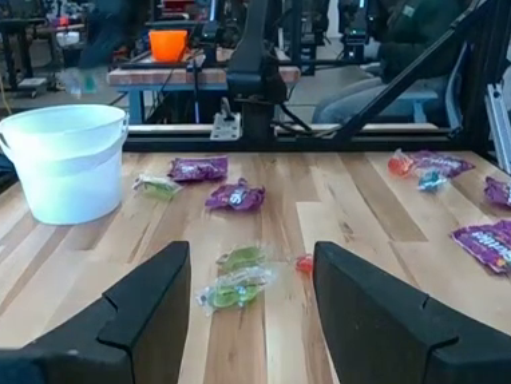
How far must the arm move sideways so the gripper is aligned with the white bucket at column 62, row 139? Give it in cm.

left 17.8 cm

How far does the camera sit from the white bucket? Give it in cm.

46.3 cm

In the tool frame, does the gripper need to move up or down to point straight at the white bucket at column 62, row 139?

down

